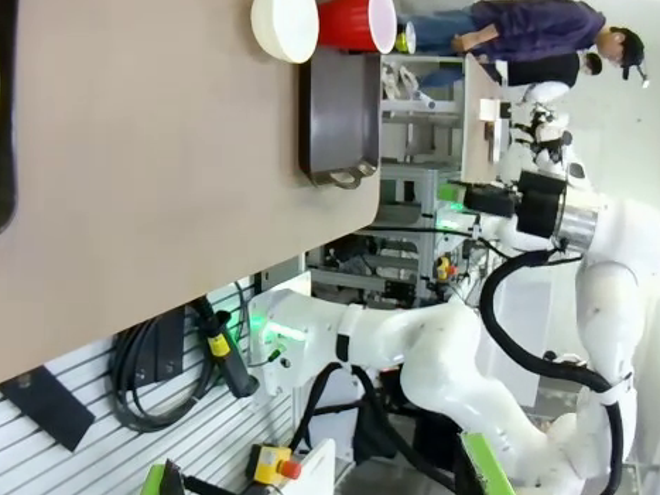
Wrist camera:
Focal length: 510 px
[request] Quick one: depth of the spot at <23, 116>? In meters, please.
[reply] 0.35 m.
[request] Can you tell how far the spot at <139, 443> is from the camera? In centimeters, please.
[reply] 69 cm.
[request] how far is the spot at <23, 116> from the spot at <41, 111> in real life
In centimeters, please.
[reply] 2 cm.
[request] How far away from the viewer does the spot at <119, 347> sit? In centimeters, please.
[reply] 63 cm.
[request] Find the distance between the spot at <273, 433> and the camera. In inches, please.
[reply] 43 in.
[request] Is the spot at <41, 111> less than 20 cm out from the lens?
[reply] No.
